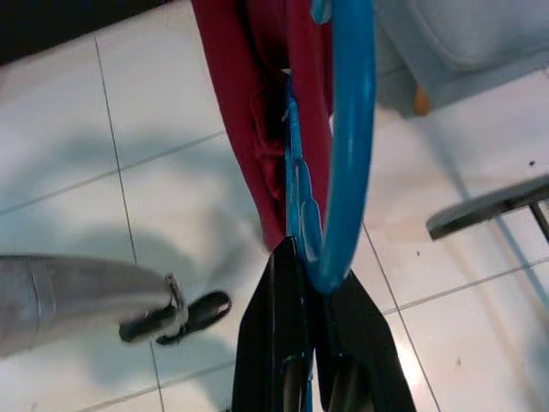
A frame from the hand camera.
Q1. How much farther off is the spot at (416, 324) than the spot at (335, 312)? (Unit: millimetres)
A1. Approx. 696 millimeters.

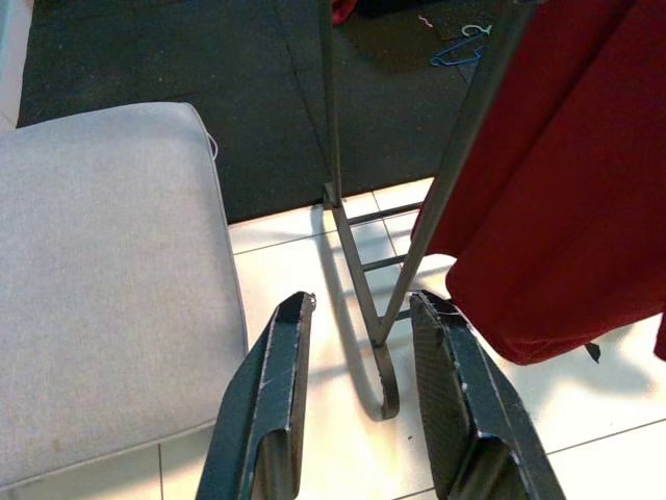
Q2. How much farther off is the spot at (398, 203) than the spot at (463, 145)? (Unit: millimetres)
A2. Approx. 769 millimeters.

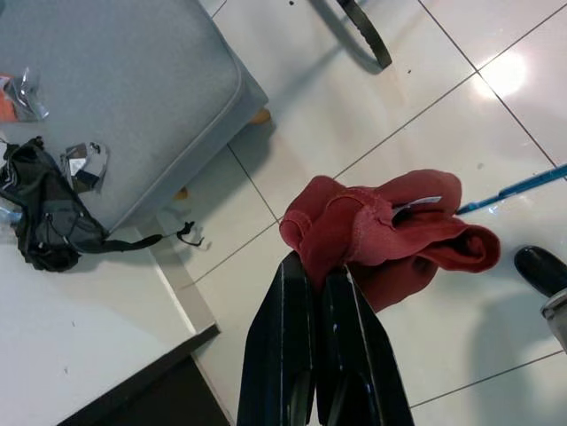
Q3. How much farther off is the spot at (180, 341) than the spot at (330, 285)? (Unit: millimetres)
A3. Approx. 896 millimeters.

